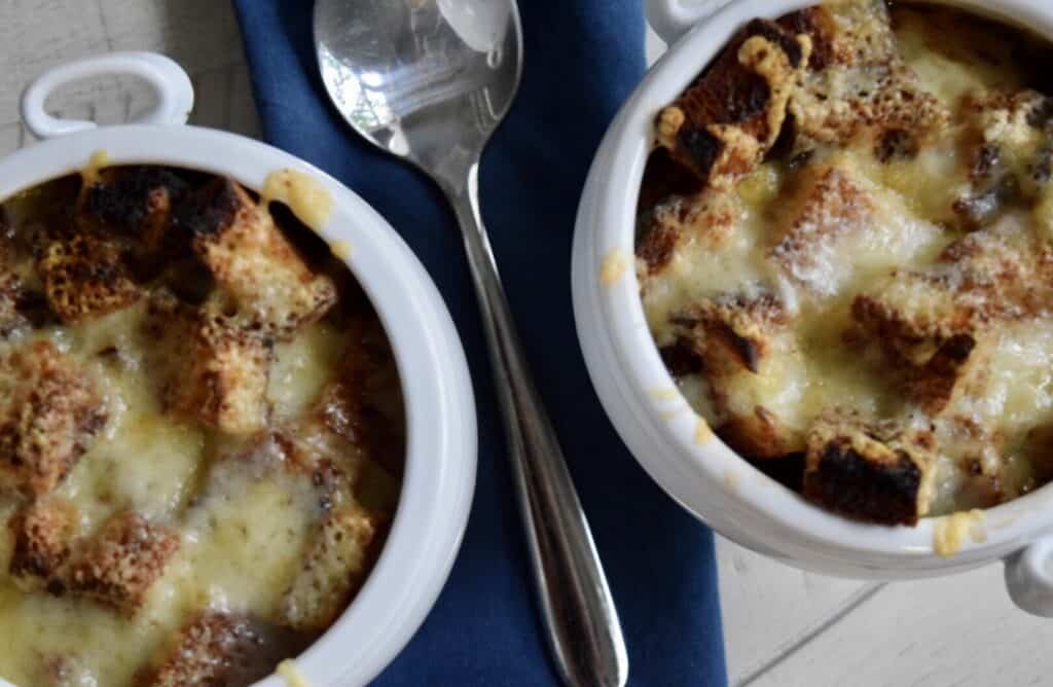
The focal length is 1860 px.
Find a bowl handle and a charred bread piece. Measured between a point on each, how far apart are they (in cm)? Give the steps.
Bowl handle: at (111, 66), depth ~ 41.0 cm
Charred bread piece: at (734, 105), depth ~ 38.0 cm
Gap in the image plane ~ 13.5 cm
Depth gap = 41.0 - 38.0 = 3.0 cm
Distance = sqrt(gap in the image plane**2 + depth gap**2) = sqrt(13.5**2 + 3.0**2) = 13.8 cm
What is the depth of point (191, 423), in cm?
38.9
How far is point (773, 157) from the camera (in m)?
0.40
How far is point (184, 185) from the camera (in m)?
0.39
